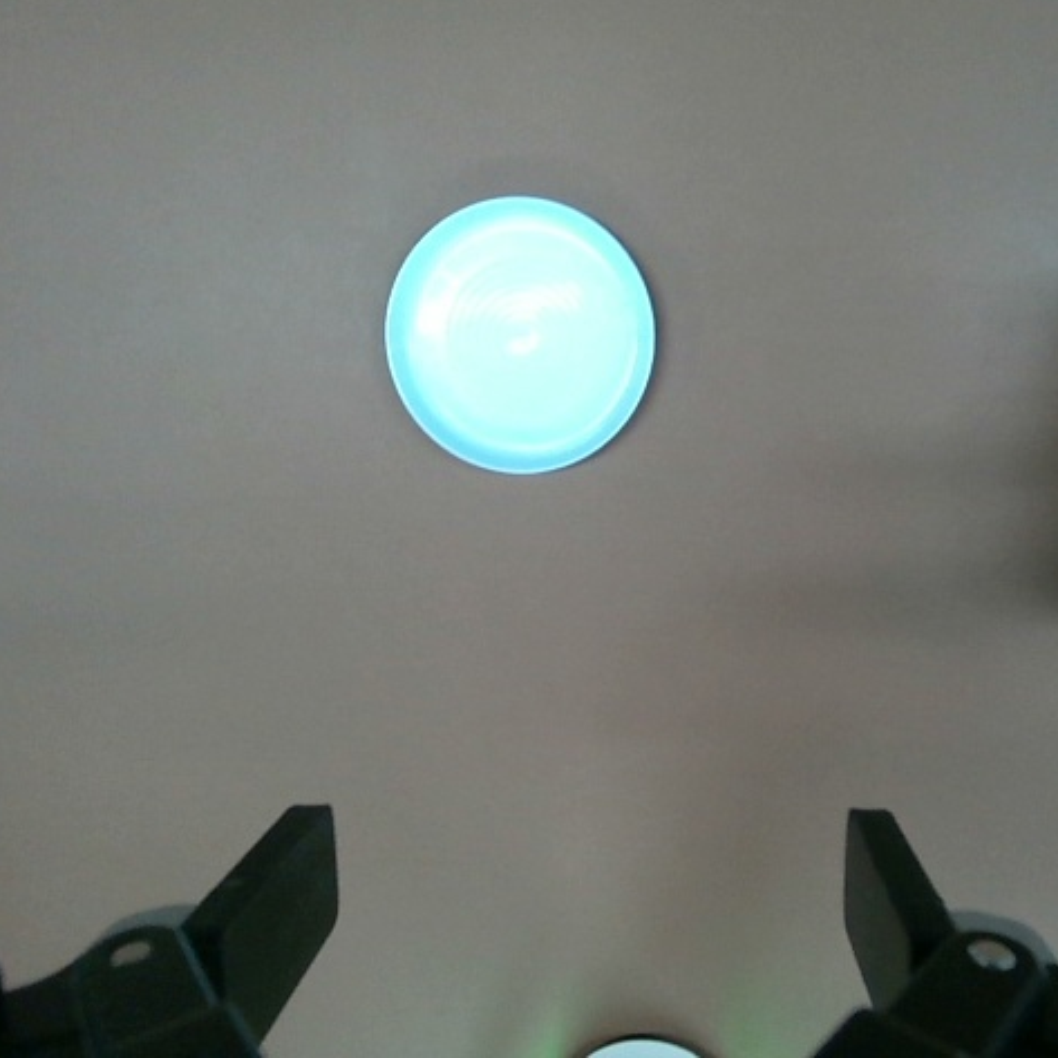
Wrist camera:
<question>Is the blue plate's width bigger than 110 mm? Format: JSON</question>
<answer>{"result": true}</answer>
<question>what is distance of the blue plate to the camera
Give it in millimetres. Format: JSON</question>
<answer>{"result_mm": 601}</answer>
